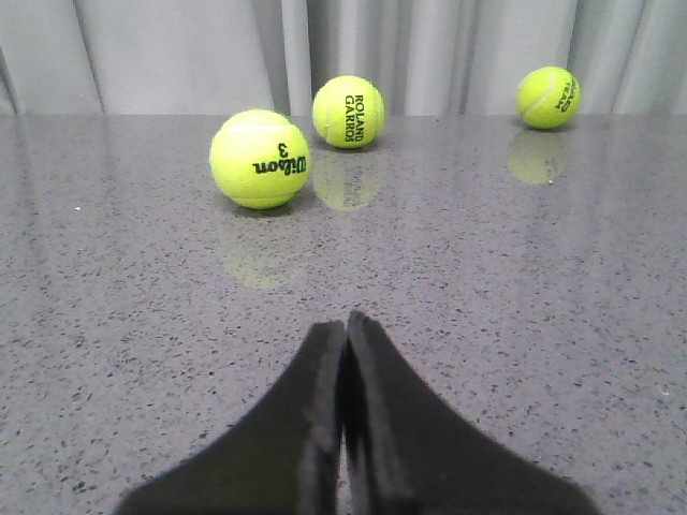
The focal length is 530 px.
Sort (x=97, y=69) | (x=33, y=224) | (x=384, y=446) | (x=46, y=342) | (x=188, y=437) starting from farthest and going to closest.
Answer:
(x=97, y=69), (x=33, y=224), (x=46, y=342), (x=188, y=437), (x=384, y=446)

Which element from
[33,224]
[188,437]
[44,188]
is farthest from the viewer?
[44,188]

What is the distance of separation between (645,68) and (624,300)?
19.21 inches

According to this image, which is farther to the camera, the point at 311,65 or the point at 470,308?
the point at 311,65

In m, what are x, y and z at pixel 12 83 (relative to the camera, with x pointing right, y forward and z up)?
(-0.370, 0.596, 0.171)

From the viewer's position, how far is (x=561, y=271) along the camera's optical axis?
1.003 feet

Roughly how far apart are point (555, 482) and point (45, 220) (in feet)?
1.240

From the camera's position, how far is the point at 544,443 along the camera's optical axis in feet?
0.635

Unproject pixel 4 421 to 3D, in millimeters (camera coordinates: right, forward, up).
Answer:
(-127, 200, -69)

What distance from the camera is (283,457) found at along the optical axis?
6.3 cm

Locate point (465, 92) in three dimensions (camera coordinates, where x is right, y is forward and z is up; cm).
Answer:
(15.2, 66.5, 17.9)

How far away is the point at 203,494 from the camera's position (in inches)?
2.14

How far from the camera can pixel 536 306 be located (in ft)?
0.897

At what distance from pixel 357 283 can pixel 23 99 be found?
0.517 m

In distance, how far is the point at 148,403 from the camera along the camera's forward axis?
20.8 cm

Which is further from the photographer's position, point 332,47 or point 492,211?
point 332,47

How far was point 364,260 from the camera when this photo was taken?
1.036 feet

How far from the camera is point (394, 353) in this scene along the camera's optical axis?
3.76 inches

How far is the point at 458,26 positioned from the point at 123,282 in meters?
0.497

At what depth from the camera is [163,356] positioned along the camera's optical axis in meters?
0.233

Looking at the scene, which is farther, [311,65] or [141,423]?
[311,65]

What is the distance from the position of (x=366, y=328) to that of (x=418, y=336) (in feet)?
0.486

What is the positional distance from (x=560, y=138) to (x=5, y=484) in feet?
1.785
